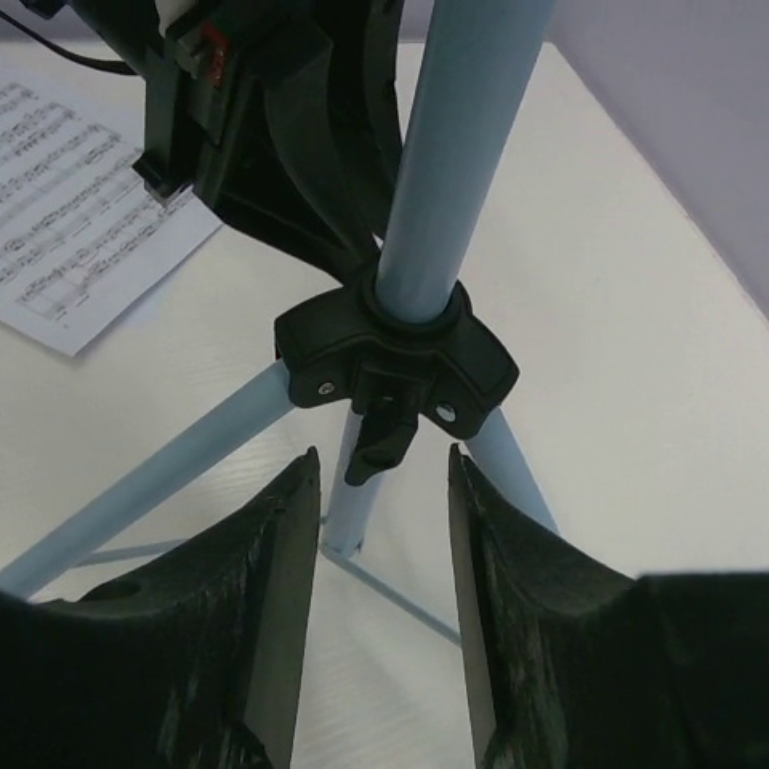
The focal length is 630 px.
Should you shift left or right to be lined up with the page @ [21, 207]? left
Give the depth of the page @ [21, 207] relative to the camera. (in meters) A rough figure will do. around 0.45 m
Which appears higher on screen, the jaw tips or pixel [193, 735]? the jaw tips
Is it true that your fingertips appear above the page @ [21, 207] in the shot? no
